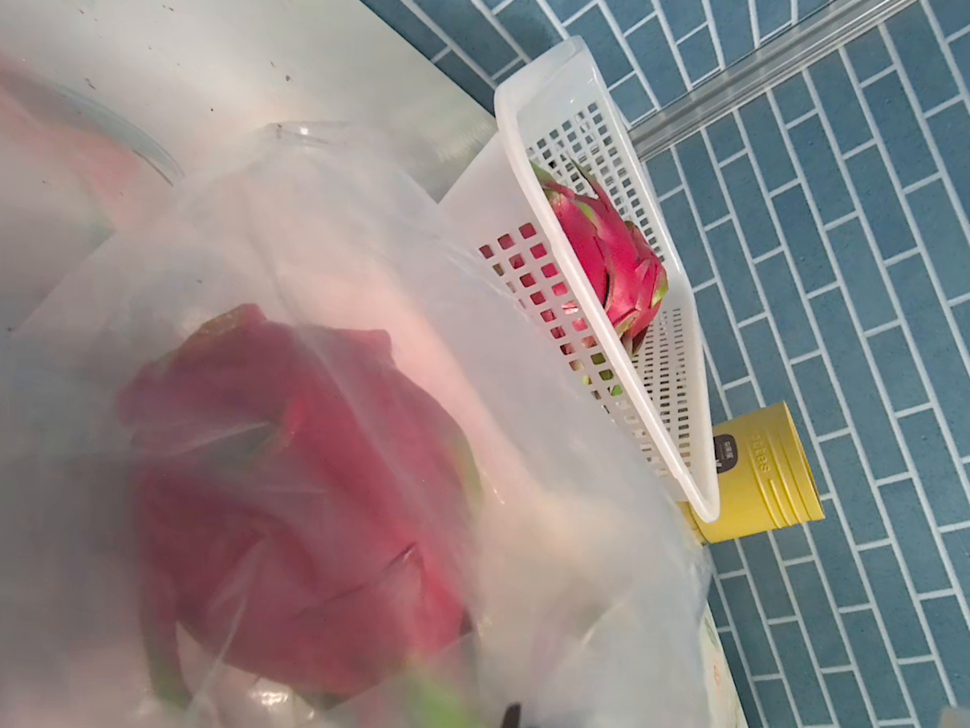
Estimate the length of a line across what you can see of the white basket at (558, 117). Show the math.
True size ~ 24.9 cm
Edges: (496, 90), (708, 521)
Size in pixels = sqrt((708 - 496)**2 + (521 - 90)**2) = 480 px
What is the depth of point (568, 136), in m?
0.513
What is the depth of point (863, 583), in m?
0.619
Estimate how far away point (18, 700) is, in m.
0.126
